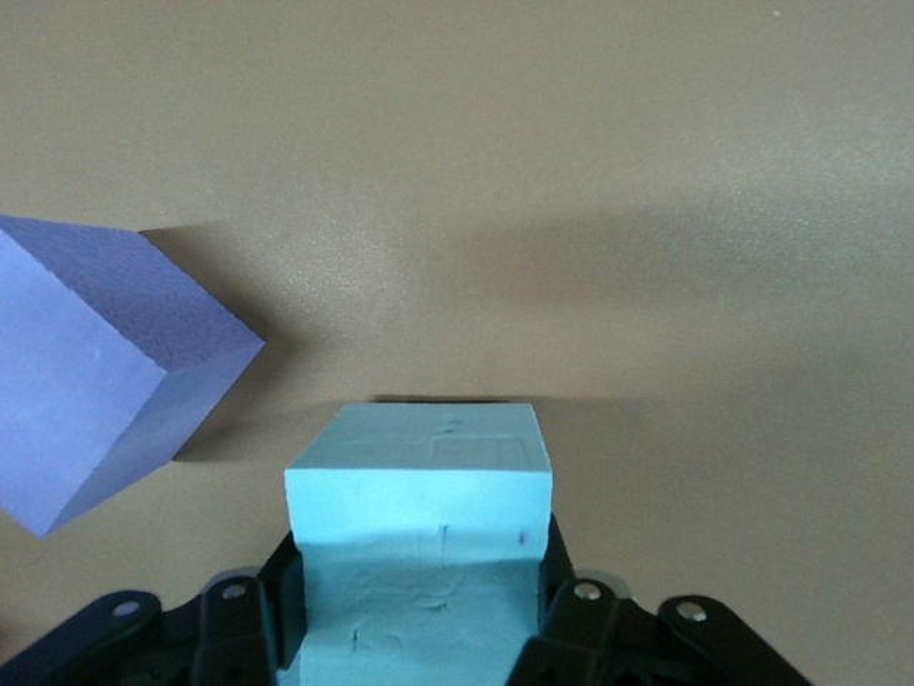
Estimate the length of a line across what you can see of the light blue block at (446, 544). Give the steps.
Physical size: about 5.9 cm
Edges: (297, 544), (546, 544)
Apparent size = 546 - 297 = 249 px
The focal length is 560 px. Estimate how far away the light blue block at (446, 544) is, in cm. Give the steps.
Distance from the camera = focal length * physical size / apparent size = 560 * 5.9 / 249 = 13.3 cm
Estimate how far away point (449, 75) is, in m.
0.178
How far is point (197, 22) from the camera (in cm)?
18.1
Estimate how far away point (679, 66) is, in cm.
17.4
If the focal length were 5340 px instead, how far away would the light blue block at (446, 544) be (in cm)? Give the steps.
Distance from the camera = focal length * physical size / apparent size = 5340 * 5.9 / 249 = 126.5 cm
